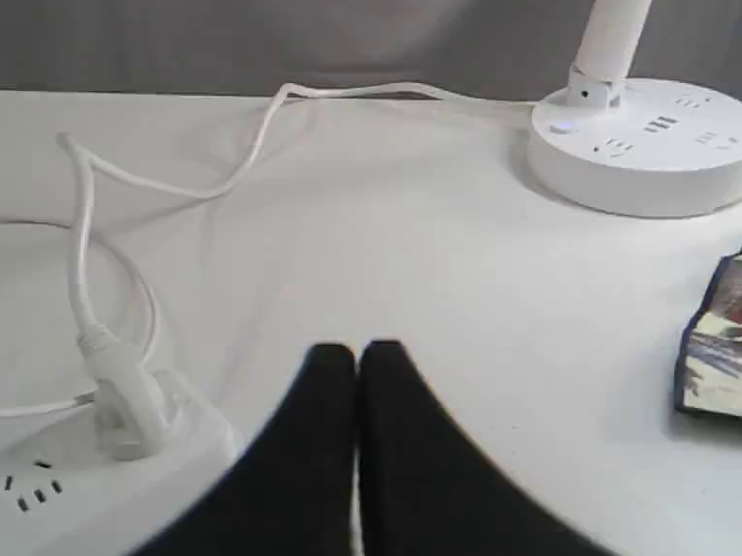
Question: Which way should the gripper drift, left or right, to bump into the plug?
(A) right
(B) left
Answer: B

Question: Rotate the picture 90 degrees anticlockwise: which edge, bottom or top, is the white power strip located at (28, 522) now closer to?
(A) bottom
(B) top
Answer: A

